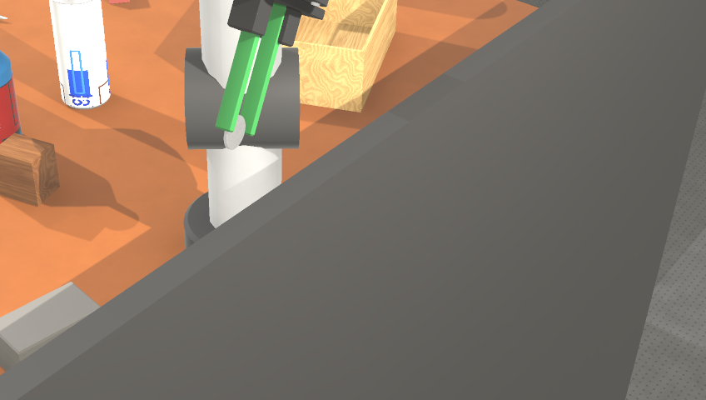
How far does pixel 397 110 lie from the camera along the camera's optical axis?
797 millimetres

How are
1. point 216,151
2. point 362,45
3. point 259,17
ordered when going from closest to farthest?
point 259,17 < point 216,151 < point 362,45

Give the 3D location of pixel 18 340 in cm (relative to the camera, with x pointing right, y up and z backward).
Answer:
(-26.2, -11.0, -87.4)

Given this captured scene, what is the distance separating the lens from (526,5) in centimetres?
148.9

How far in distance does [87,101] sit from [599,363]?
758 millimetres

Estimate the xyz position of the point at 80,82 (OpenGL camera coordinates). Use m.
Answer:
(-0.295, 0.128, -1.207)

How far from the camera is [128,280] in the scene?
3.285ft

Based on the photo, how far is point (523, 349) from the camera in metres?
1.204

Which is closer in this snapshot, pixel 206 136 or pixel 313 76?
pixel 206 136

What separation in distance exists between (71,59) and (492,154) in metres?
0.506

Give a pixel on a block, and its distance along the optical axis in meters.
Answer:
(27, 169), 1.060 meters

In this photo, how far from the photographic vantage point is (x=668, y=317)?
2.287 m

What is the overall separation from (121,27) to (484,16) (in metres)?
0.468

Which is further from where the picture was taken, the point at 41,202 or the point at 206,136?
the point at 41,202

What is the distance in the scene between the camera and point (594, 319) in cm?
139.7

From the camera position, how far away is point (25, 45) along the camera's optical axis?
134.6cm

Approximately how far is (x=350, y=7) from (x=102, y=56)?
1.122 feet

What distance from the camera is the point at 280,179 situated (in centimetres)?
99.5
